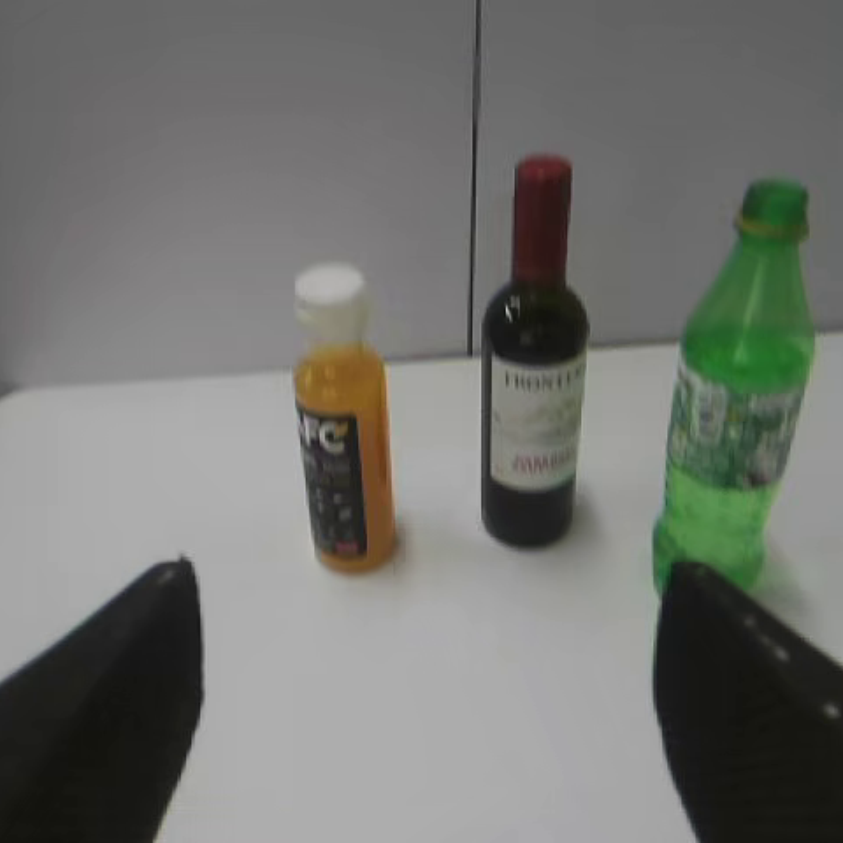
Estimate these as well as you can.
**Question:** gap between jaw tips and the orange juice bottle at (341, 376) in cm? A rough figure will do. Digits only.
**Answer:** 36

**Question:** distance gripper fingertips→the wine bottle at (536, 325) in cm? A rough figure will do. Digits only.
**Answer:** 36

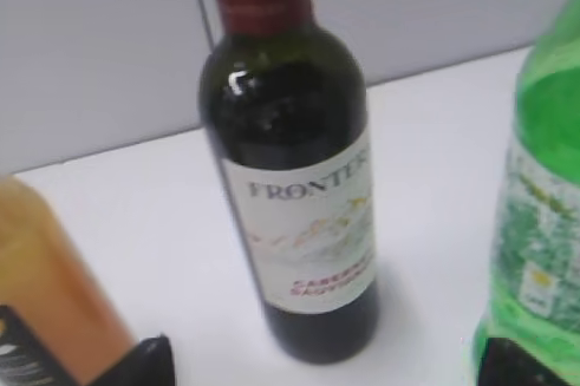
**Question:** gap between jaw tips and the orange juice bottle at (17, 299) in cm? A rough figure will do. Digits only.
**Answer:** 15

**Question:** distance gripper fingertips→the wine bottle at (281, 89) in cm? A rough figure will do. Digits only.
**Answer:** 10

